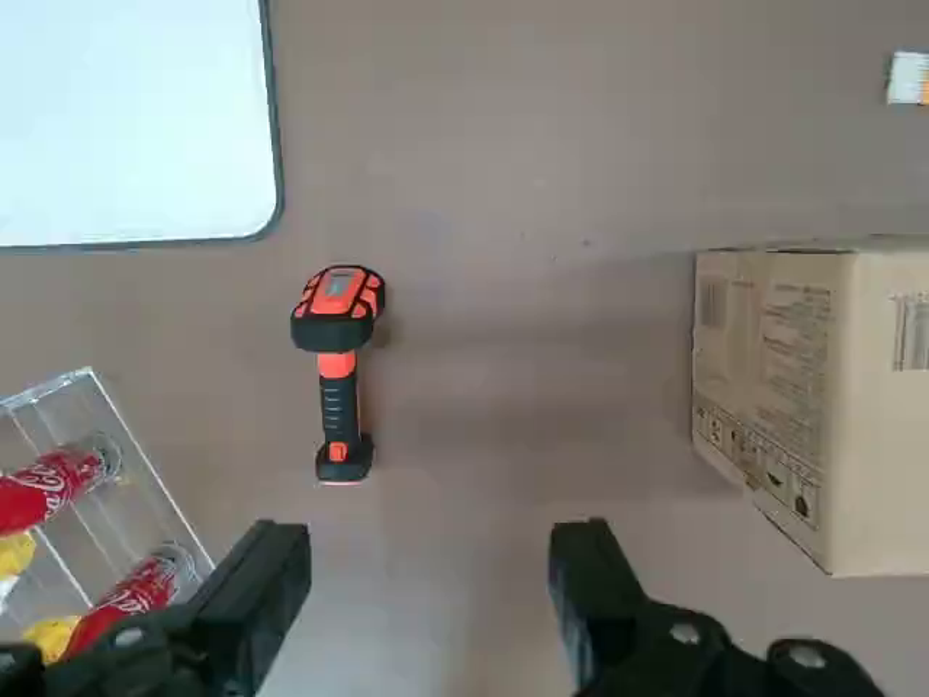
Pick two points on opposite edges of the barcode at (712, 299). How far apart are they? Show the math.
Physical span ≈ 4.4 cm
Edge pixels: (711, 327), (714, 277)
Apparent span = sqrt((714 - 711)^2 + (327 - 277)^2) = 50 px
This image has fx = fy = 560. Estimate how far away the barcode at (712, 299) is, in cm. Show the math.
Depth = focal length * physical span / apparent span = 560 * 4.4 / 50 = 49.3 cm
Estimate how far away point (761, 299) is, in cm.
41.1
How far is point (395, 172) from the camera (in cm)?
52.6
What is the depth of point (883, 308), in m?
0.312
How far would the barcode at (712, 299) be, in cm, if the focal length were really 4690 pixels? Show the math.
Depth = focal length * physical span / apparent span = 4690 * 4.4 / 50 = 412.7 cm
